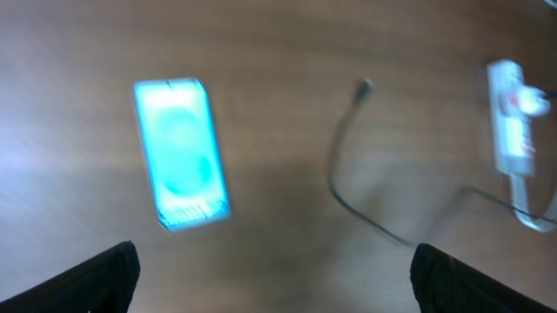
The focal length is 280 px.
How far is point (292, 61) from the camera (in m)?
0.361
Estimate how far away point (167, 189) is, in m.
0.285
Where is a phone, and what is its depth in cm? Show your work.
Pixel: (172, 105)
Edge pixels: (167, 80), (196, 225)
Size in the image = √((196 - 167)² + (225 - 80)²) = 148 px
Physical size ≈ 15.7 cm
Distance = focal length × physical size / size in the image = 280 × 15.7 / 148 = 29.7 cm
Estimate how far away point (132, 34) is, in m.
0.290
